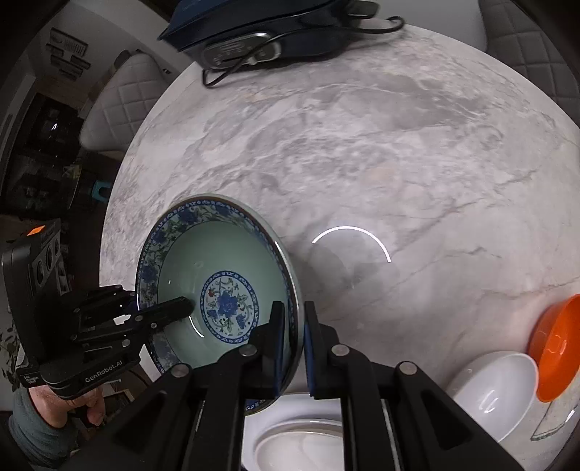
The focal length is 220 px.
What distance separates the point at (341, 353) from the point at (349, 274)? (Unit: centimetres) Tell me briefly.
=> That's roughly 13.5 centimetres.
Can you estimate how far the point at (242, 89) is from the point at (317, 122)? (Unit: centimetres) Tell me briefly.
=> 16.9 centimetres
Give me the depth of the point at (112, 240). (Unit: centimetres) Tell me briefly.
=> Its depth is about 39.1 centimetres.
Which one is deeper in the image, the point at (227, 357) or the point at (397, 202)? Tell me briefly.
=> The point at (397, 202) is the farther one.
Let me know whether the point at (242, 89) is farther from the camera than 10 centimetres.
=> Yes
